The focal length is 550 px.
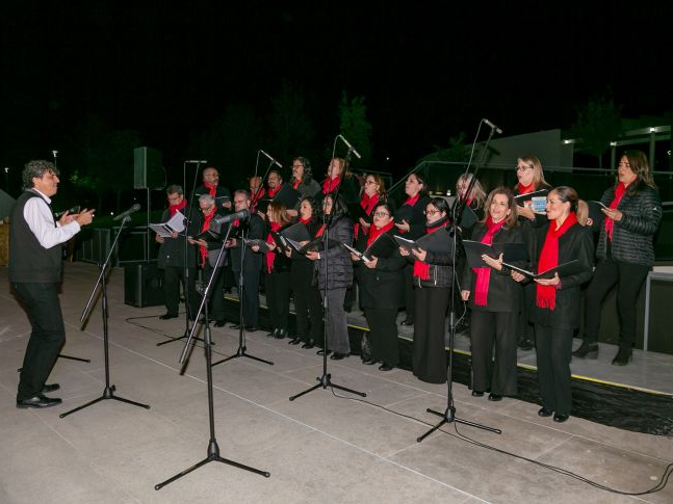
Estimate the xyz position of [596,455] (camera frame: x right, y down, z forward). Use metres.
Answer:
(1.70, 1.33, 3.51)

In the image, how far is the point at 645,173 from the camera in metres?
4.41

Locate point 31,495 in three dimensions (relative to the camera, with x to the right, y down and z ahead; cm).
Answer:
(-170, 136, 312)

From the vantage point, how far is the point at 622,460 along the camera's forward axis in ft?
11.3

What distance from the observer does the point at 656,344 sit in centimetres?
506

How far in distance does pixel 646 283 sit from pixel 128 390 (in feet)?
16.1

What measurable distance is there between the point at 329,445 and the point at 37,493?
1.72 metres

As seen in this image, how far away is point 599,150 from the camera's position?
72.5ft

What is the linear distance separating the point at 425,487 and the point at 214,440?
4.30 feet

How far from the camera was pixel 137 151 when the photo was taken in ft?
29.1

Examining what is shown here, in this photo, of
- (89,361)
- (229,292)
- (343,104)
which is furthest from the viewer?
(343,104)

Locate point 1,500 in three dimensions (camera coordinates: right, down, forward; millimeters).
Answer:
(-1840, 1368, 3081)

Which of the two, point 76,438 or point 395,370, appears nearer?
point 76,438

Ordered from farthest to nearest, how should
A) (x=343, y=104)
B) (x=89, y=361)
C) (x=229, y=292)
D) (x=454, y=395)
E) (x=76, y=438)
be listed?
(x=343, y=104) > (x=229, y=292) > (x=89, y=361) > (x=454, y=395) > (x=76, y=438)

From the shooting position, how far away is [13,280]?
13.9 ft

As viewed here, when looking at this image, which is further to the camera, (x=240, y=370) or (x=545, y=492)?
(x=240, y=370)

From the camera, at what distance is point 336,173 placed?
6.20m

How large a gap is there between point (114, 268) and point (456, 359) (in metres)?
11.0

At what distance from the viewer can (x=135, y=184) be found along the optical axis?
8924 millimetres

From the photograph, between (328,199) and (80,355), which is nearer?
(328,199)

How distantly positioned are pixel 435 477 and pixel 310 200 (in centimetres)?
368

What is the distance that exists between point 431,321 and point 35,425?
3233 mm

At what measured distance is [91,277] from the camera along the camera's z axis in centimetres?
1242
